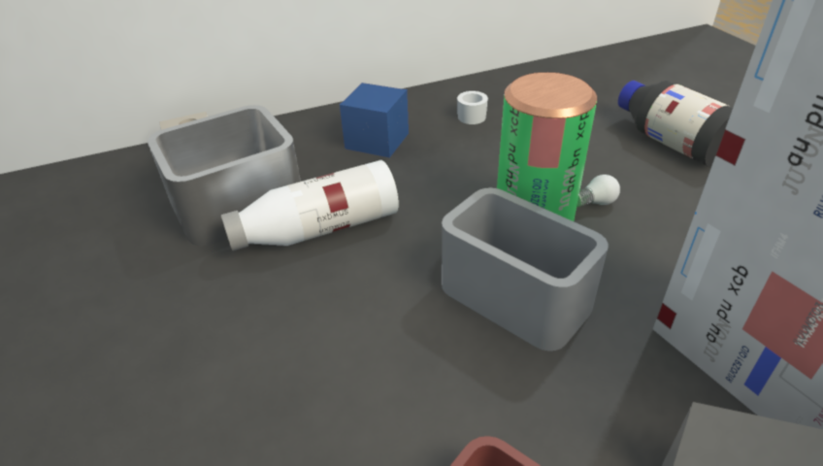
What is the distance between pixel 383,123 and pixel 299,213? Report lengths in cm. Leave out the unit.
14.9

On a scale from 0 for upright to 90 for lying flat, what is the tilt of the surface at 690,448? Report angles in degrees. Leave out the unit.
17

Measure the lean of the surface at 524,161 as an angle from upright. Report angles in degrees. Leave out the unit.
0

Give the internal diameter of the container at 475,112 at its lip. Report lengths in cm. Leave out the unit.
2.2

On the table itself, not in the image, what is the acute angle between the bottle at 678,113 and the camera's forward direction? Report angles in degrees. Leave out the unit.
32

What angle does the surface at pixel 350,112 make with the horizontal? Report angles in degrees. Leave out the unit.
89

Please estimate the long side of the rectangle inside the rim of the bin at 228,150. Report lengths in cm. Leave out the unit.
9.3

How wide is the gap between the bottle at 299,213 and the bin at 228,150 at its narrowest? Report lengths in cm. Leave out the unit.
0.5

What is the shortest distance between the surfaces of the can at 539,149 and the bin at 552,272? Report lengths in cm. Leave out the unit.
1.9

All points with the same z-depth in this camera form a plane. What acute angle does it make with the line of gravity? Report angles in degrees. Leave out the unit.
40

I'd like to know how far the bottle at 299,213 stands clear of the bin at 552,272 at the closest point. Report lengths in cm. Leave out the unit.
7.2

